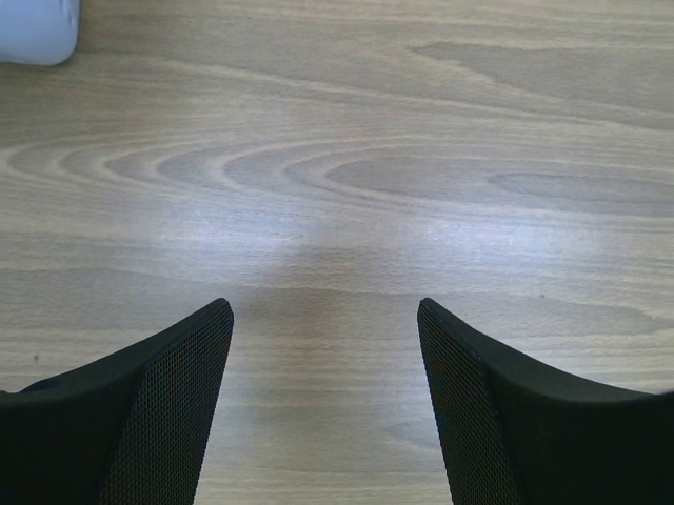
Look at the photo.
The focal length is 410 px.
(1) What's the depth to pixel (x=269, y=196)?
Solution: About 9.1 in
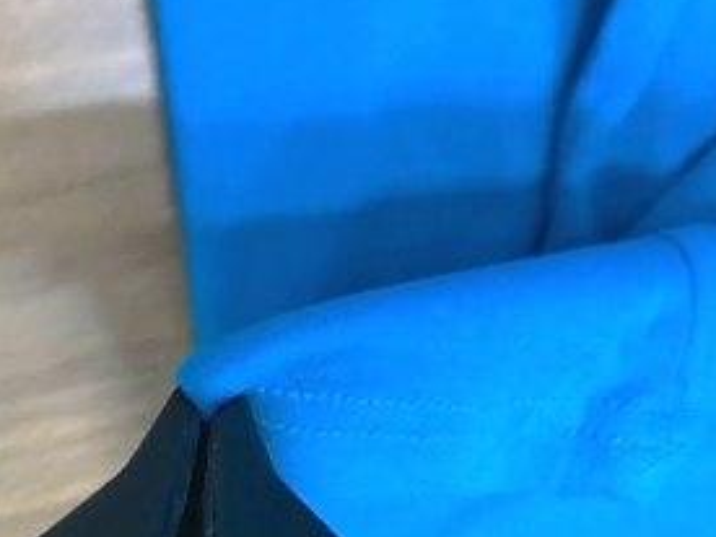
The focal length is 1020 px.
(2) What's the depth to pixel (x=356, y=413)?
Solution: About 6.2 in
